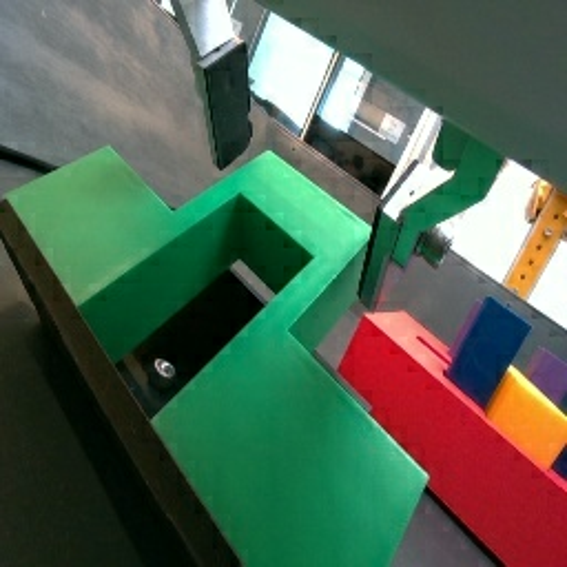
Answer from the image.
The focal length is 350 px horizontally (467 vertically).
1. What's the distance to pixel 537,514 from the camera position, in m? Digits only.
0.206
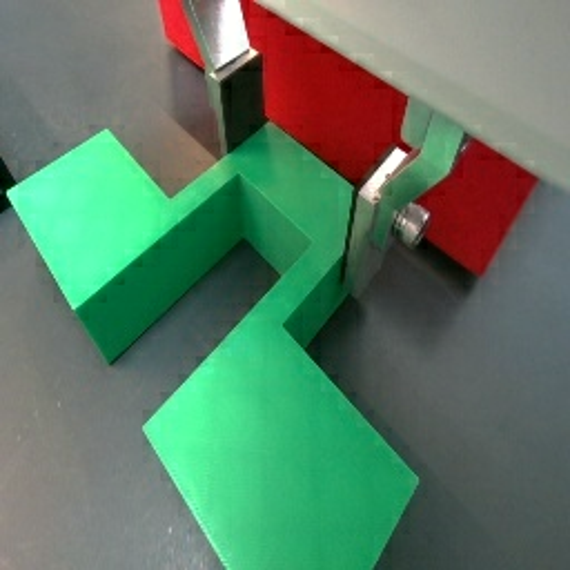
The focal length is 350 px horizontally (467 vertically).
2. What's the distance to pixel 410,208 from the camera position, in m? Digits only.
0.117
